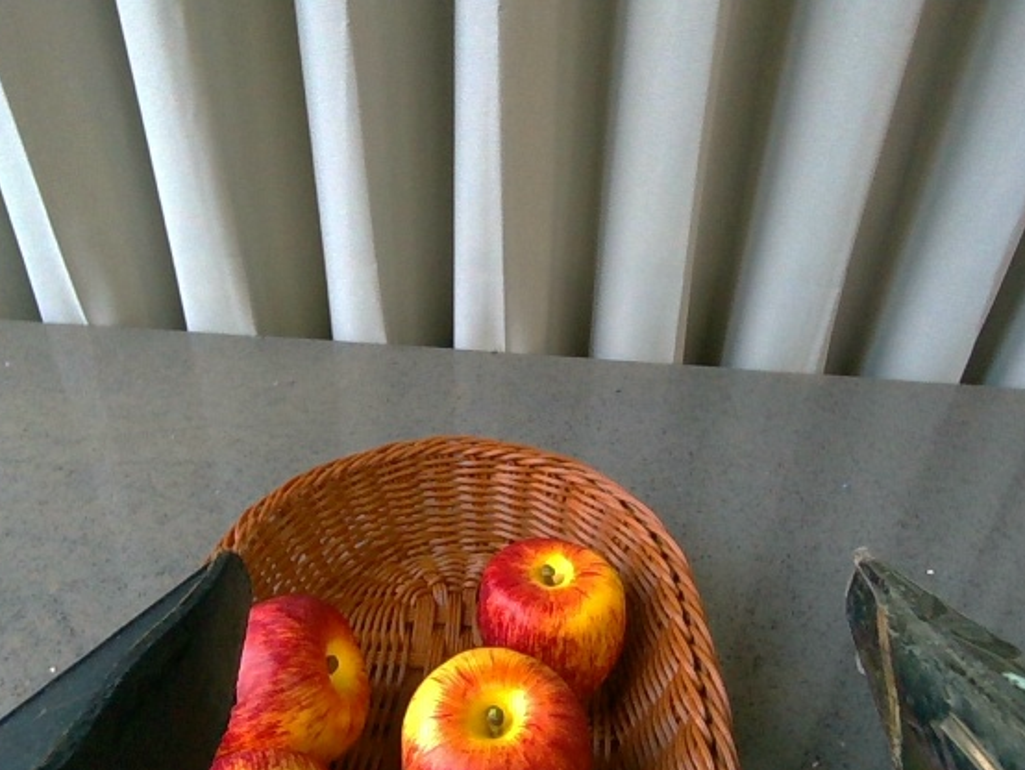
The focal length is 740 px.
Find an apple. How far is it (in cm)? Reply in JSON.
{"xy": [494, 728], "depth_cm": 27.0}
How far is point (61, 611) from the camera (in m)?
0.417
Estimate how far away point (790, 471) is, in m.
0.539
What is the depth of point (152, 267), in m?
0.728
